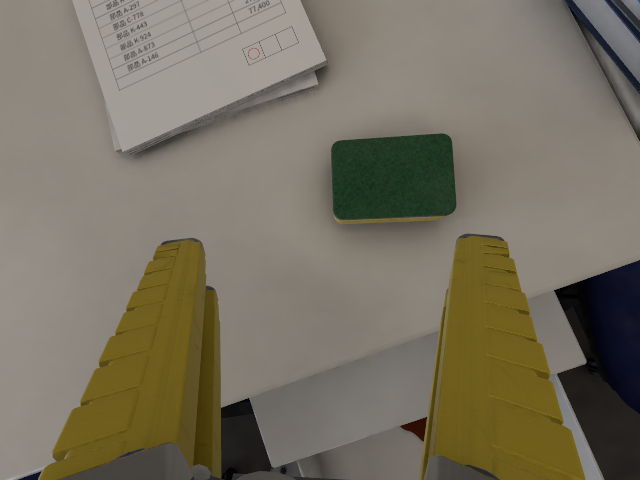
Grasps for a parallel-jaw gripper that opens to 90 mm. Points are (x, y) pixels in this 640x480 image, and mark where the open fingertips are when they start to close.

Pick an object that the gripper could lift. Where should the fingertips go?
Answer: [[376, 136], [391, 236]]

